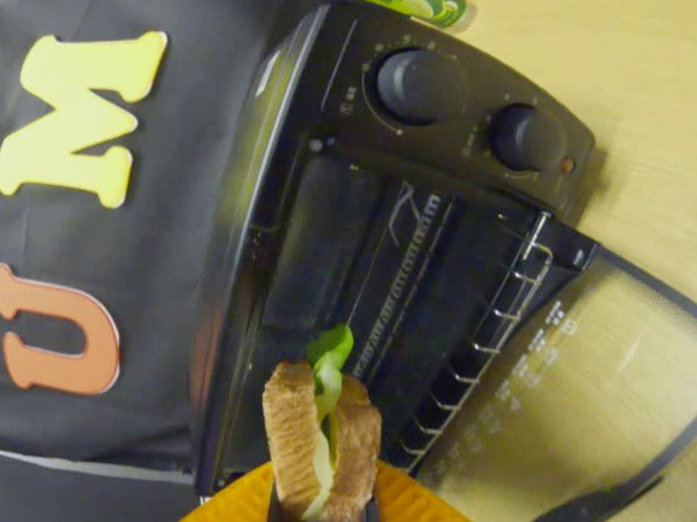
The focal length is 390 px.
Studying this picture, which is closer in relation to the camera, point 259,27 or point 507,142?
point 507,142

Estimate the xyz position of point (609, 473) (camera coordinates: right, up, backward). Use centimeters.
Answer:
(14.5, -12.2, -14.0)

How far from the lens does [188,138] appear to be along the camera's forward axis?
1.832ft

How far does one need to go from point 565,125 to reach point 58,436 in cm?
108.5

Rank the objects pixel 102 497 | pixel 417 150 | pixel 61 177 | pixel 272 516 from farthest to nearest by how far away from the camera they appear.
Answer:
pixel 102 497
pixel 61 177
pixel 417 150
pixel 272 516

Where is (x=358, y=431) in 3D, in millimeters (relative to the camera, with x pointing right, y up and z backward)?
(4, -59, -108)

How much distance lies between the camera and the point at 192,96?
537 millimetres

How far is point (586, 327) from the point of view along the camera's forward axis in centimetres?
19.6

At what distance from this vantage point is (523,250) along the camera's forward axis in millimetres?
208

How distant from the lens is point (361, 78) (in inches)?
5.18

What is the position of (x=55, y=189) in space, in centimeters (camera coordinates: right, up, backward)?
(-49.8, 16.5, -52.0)

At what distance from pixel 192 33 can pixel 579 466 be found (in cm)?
76.9

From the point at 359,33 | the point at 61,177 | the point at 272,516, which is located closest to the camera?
the point at 272,516

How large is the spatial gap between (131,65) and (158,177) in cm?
24.4

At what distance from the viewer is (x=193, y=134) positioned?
0.558 m

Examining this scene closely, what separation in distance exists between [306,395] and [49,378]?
82.4cm

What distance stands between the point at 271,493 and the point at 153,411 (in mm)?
757

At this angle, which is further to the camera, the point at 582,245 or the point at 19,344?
the point at 19,344

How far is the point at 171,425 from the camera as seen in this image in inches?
27.73

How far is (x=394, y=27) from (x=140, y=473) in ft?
3.662

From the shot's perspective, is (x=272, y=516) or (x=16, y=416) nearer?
(x=272, y=516)

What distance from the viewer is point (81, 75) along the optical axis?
0.468 metres

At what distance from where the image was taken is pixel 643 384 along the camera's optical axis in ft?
0.490
